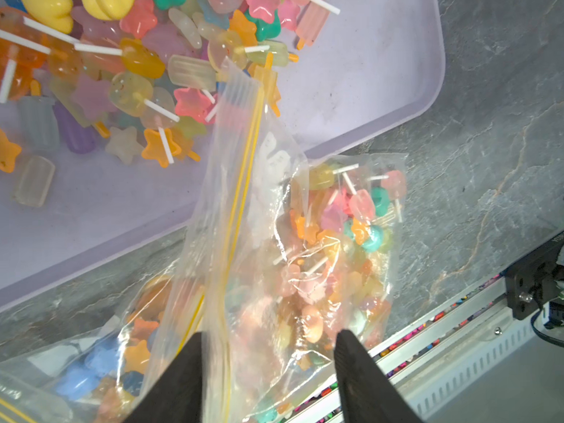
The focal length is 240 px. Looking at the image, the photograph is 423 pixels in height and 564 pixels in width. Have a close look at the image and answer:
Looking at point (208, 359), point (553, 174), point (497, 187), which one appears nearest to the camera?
point (208, 359)

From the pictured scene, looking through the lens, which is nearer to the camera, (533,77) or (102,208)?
(102,208)

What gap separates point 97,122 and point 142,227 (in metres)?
0.062

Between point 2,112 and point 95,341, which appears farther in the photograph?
point 95,341

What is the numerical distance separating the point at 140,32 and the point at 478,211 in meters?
0.318

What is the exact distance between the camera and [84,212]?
0.143 m

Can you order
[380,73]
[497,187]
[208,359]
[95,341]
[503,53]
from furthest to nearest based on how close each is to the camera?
[497,187] → [503,53] → [380,73] → [95,341] → [208,359]

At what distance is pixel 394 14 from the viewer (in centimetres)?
18.6

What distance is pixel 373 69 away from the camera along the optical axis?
0.189m

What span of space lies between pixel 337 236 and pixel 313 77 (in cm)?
11.0

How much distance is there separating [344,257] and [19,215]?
0.698 feet

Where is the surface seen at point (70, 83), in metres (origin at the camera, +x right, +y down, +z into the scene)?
(-0.111, -0.063, 0.121)

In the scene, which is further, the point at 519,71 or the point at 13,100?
the point at 519,71

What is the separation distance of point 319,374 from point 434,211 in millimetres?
173

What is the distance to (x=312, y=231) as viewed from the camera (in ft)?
0.590

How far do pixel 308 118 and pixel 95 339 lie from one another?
7.80 inches

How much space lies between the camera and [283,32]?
0.526 ft

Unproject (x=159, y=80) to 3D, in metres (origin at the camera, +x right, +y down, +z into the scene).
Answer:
(-0.071, -0.071, 0.136)

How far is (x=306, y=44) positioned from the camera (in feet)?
0.553

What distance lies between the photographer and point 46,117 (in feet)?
0.415

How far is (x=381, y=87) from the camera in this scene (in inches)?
7.66

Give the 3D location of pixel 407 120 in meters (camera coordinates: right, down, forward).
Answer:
(0.095, -0.065, 0.194)

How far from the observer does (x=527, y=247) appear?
11.77 inches
